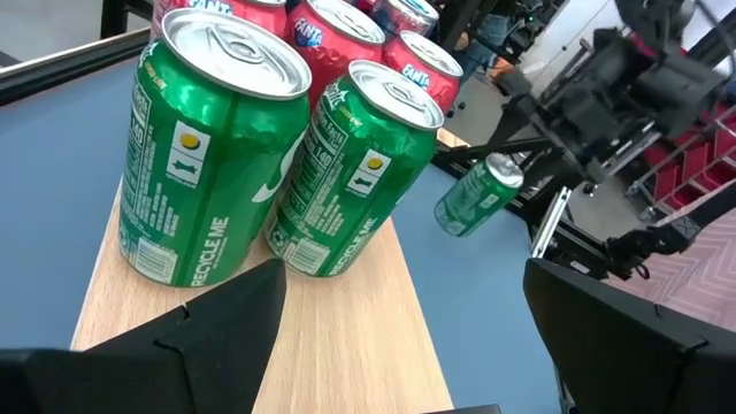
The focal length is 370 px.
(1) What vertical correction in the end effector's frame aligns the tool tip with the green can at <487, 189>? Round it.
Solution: 3 inches down
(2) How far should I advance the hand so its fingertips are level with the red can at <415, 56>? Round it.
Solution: 7 inches
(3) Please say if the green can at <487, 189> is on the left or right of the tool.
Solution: right
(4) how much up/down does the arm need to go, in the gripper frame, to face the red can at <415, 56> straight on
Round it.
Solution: 3 inches up
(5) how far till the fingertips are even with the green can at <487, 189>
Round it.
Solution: 15 inches
